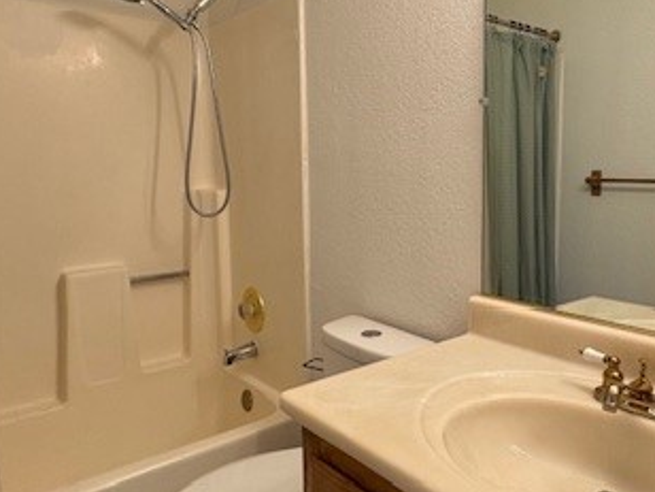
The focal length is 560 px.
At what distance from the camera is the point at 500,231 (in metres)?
1.17

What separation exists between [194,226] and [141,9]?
2.71ft

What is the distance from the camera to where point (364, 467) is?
77 cm

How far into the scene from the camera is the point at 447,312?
1.31 metres

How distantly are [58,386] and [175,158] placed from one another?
2.99 ft

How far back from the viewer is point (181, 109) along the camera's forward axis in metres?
2.24

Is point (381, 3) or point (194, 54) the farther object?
point (194, 54)

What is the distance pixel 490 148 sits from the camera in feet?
3.83

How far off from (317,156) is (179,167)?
2.61ft

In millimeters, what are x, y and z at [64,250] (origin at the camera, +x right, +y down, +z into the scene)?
(-891, 8, 2067)

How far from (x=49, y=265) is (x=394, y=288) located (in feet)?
4.14

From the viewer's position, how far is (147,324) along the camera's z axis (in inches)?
87.9

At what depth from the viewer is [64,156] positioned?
2033 millimetres

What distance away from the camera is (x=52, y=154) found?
2.01 m

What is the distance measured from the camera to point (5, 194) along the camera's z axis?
76.6 inches

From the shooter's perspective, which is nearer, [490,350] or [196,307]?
[490,350]

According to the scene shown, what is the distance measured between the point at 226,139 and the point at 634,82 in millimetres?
1569

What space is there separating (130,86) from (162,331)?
0.93 m

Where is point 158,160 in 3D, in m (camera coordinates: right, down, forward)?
(-0.63, -0.33, 2.23)

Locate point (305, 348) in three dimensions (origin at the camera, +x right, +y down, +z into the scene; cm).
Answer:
(-6, 33, 184)

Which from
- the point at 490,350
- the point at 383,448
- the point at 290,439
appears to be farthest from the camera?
the point at 290,439

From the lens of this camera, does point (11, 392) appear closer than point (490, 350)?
No

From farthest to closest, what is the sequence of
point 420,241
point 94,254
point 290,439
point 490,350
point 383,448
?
point 94,254, point 290,439, point 420,241, point 490,350, point 383,448
